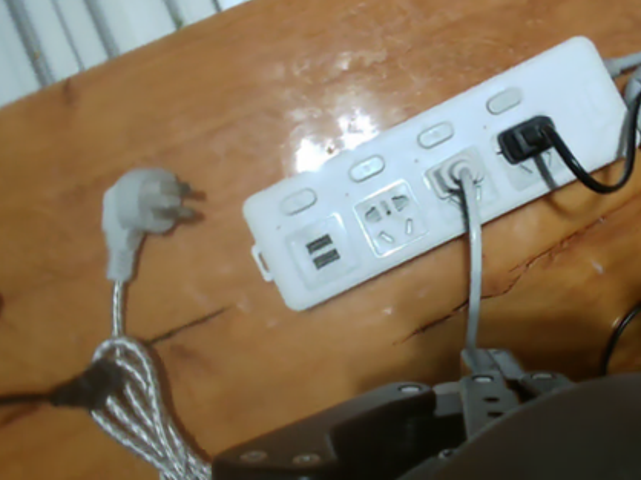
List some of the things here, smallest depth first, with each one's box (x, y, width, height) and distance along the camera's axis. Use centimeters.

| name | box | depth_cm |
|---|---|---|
| black power plug | [497, 115, 58, 49] | 35.0 |
| white power plug | [426, 149, 59, 49] | 37.5 |
| white power strip | [244, 38, 383, 272] | 37.7 |
| white power plug | [103, 169, 92, 113] | 38.1 |
| braided white cable | [92, 282, 120, 198] | 39.9 |

